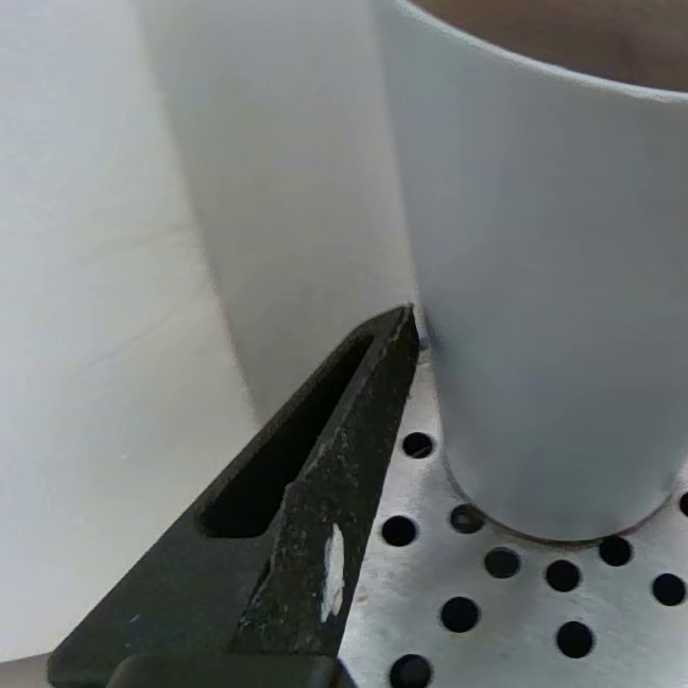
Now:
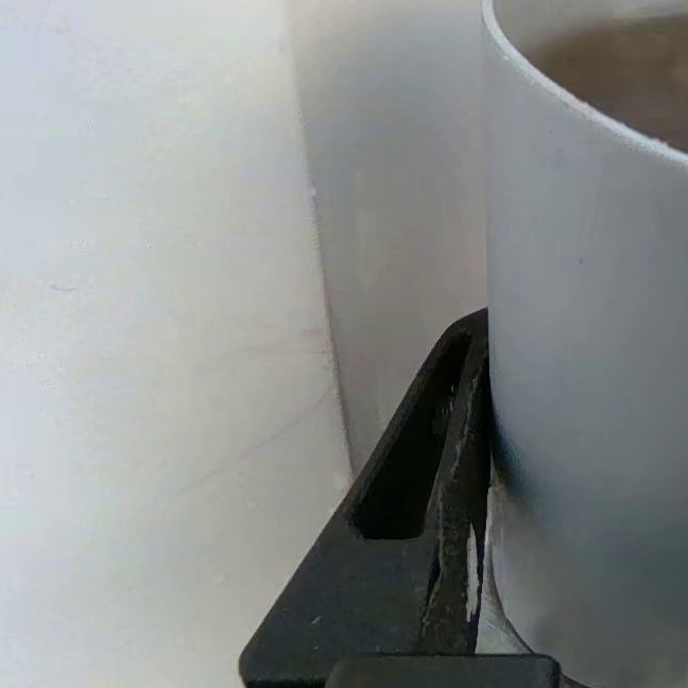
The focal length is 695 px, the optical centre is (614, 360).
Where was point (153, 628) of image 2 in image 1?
[65, 509]
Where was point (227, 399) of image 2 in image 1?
[105, 290]
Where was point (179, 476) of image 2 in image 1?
[69, 362]
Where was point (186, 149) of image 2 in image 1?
[28, 55]
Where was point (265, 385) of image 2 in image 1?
[140, 277]
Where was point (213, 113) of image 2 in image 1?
[50, 22]
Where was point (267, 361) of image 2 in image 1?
[137, 254]
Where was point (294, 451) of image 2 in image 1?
[177, 340]
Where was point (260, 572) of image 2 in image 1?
[162, 456]
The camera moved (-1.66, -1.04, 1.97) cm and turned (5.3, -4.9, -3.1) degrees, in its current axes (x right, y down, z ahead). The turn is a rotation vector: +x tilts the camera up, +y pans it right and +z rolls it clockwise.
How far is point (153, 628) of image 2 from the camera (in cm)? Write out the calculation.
In image 1: (65, 509)
Lens distortion: small
Corrected for the turn = (65, 509) rotated by (-5.3, 4.9, 3.1) degrees = (137, 539)
Shift in y = 539 - 628 = -89 px
Pixels from centre = 539 - 360 = 179 px
Depth = (focal length * move down - pixels from centre * move ahead) / shift = (695 * (-1.04) - 179 * 1.97) / (-89) = (-722.8 - 352.63) / (-89) = -1075.43 / (-89) = 12.1 cm
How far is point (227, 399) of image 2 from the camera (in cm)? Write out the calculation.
In image 1: (105, 290)
Lens distortion: small
Corrected for the turn = (105, 290) rotated by (-5.3, 4.9, 3.1) degrees = (196, 332)
Shift in y = 332 - 399 = -67 px
Pixels from centre = 332 - 360 = -28 px
Depth = (focal length * move down - pixels from centre * move ahead) / shift = (695 * (-1.04) - (-28) * 1.97) / (-67) = (-722.8 - (-55.16)) / (-67) = -667.64 / (-67) = 10.0 cm
